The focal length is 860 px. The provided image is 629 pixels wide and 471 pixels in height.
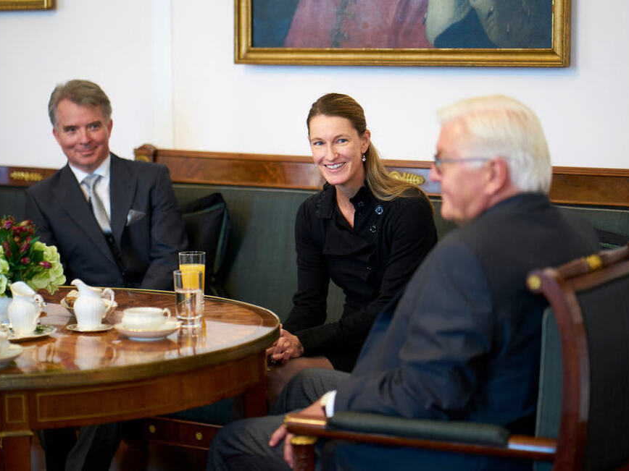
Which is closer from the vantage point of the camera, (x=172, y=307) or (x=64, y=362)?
(x=64, y=362)

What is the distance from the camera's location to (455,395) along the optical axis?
175cm

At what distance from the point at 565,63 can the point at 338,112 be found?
122 cm

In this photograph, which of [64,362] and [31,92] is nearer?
[64,362]

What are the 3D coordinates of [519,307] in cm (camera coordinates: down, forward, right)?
(15, 176, 42)

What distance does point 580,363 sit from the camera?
1.68 m

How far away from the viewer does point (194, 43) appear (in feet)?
14.6

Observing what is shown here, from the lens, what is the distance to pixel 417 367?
178 centimetres

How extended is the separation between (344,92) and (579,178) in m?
1.20

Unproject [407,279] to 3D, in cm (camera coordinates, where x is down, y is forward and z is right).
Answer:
(16, 309, 33)

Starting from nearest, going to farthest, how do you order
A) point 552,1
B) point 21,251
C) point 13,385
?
point 13,385 < point 21,251 < point 552,1

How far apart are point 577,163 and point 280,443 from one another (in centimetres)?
227

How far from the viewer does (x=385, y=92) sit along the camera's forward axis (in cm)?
414

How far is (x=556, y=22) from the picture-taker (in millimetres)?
3766

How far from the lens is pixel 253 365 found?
2464 millimetres

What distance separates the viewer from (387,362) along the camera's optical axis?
1922 millimetres

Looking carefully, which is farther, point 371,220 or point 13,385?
point 371,220

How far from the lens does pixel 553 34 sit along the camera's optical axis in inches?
149

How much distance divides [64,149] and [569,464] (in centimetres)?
277

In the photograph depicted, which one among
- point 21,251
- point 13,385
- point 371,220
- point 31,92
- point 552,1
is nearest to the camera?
point 13,385

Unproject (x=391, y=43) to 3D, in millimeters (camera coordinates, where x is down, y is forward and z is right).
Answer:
(-908, 4073, 363)

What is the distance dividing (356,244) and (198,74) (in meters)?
1.73

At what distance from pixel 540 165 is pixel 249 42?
2695mm
